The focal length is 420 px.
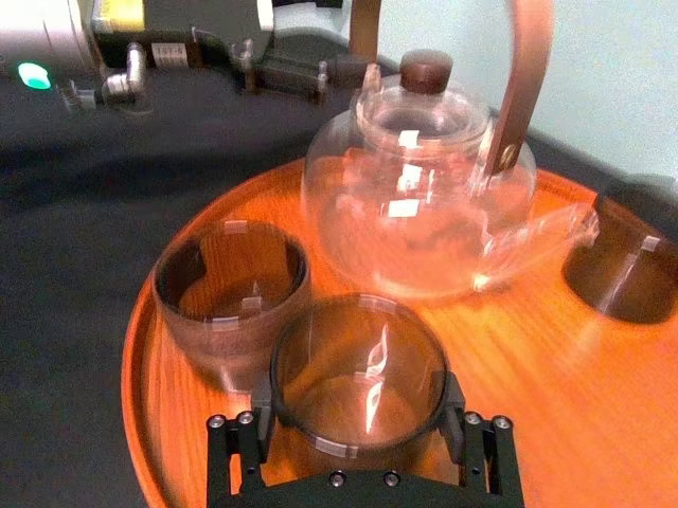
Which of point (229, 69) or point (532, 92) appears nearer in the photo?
point (532, 92)

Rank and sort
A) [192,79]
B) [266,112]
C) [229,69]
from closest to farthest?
[229,69] → [266,112] → [192,79]

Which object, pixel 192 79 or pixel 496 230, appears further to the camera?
pixel 192 79

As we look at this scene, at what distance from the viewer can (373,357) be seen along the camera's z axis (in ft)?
0.645

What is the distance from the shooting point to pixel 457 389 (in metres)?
0.165

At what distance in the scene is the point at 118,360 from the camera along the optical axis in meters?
0.227

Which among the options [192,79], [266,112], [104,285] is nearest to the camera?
[104,285]

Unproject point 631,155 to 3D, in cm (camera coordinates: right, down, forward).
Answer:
(26.1, -9.5, 37.1)

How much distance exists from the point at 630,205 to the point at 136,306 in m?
0.284

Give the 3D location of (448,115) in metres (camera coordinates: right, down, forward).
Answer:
(0.056, -0.075, 0.216)

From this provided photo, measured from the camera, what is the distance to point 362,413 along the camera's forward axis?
18.9 cm

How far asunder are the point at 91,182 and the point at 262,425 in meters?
0.313

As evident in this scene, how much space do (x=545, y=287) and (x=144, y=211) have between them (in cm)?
29.9

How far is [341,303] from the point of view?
0.603 feet

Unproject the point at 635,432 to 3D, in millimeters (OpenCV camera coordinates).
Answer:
(137, 80, 192)

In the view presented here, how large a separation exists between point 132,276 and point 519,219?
0.792ft

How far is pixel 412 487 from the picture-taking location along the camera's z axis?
4.74 inches

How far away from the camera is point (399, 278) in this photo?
9.10 inches

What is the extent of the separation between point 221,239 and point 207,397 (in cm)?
7.8

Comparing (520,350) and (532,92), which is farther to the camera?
(520,350)

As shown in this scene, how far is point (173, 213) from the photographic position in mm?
329

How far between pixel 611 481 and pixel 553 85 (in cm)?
37.0

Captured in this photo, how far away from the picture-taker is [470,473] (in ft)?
0.456
